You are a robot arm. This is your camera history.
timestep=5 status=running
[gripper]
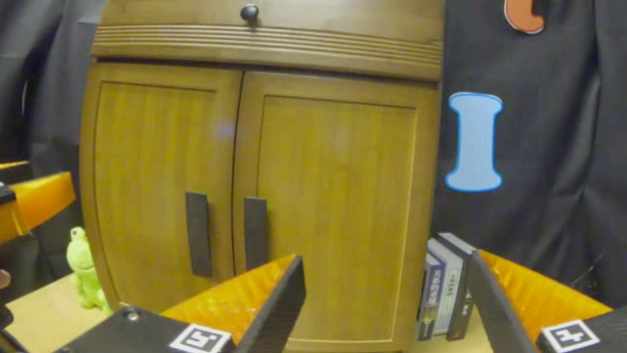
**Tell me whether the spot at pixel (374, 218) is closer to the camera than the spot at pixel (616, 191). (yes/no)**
Yes.

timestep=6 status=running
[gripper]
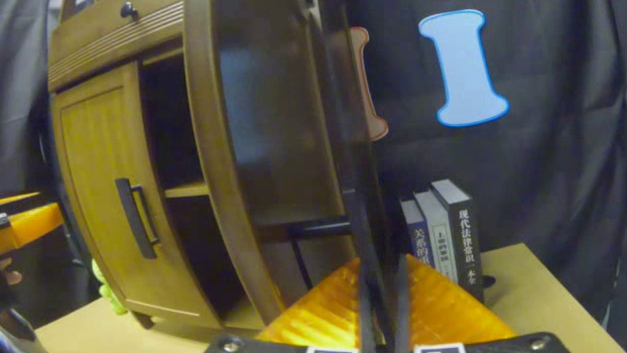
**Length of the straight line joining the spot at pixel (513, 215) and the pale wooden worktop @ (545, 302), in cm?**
30.8 centimeters.

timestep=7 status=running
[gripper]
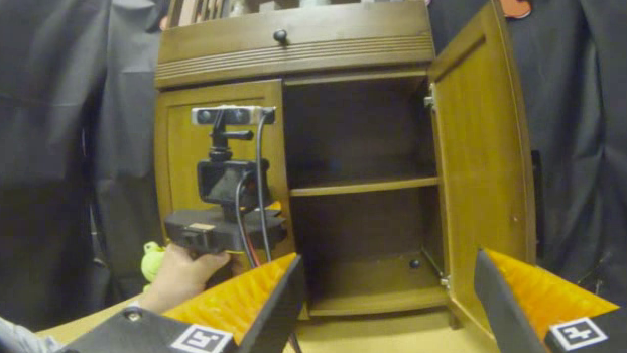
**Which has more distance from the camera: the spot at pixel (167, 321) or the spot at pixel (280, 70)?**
The spot at pixel (280, 70).

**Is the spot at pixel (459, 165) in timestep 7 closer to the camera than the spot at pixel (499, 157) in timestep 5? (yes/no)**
Yes.

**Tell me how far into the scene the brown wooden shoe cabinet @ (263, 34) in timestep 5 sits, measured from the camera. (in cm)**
40.3 centimeters.

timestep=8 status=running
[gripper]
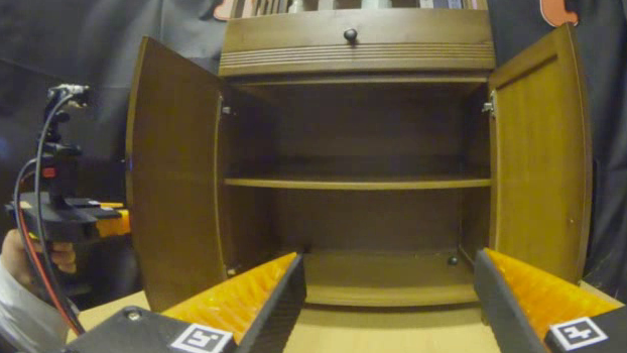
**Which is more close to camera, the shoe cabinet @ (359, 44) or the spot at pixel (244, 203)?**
The shoe cabinet @ (359, 44).

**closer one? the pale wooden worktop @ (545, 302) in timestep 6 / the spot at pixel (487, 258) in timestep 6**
The pale wooden worktop @ (545, 302) in timestep 6.

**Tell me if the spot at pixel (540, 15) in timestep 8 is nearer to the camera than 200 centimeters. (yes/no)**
Yes.

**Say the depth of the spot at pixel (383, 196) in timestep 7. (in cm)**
91.8 centimeters.

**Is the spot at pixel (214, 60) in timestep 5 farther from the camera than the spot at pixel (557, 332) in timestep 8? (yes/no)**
Yes.

